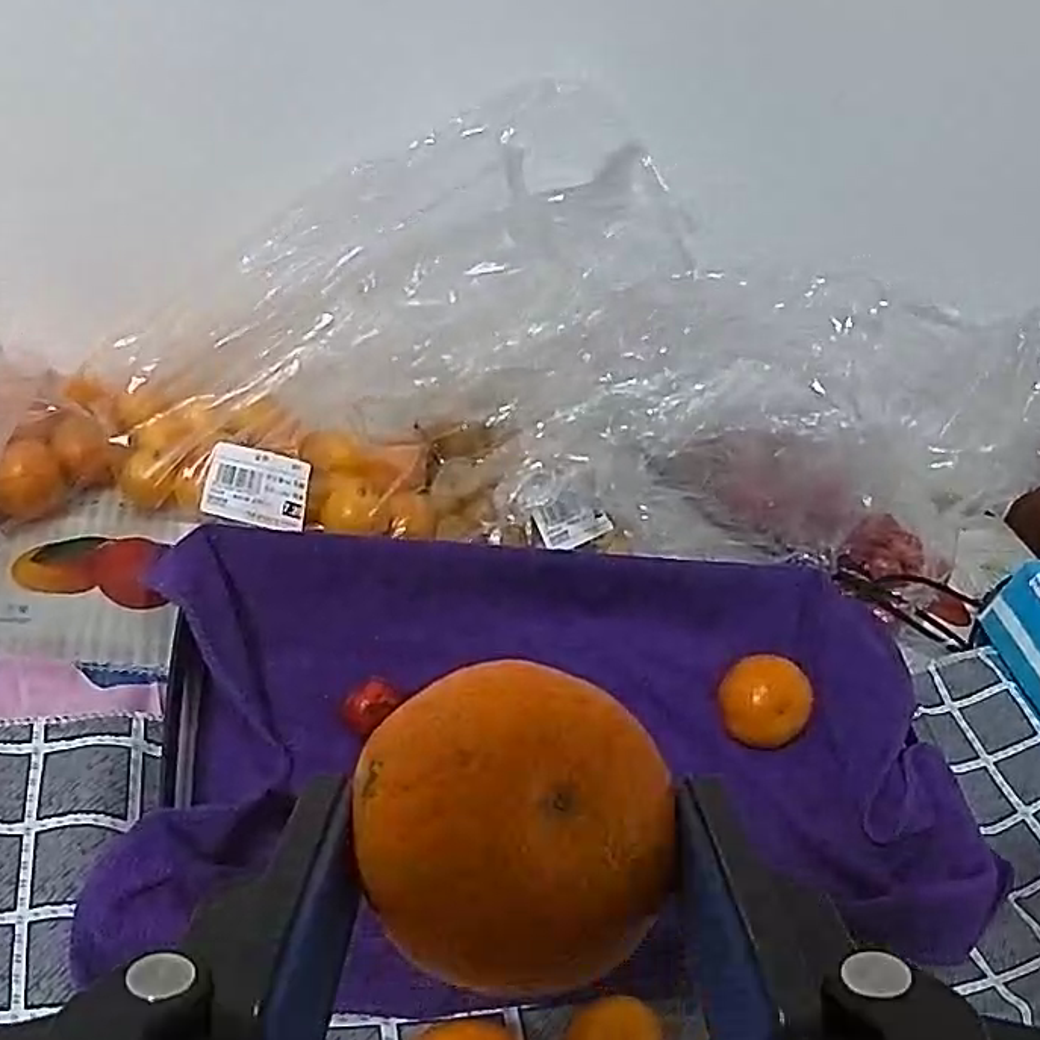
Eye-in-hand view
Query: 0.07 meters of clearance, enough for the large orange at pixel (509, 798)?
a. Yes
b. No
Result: a
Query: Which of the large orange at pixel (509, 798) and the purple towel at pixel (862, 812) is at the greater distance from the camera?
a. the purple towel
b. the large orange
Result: a
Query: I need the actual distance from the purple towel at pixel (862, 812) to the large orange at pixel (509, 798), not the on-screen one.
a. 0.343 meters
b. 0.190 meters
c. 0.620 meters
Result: a
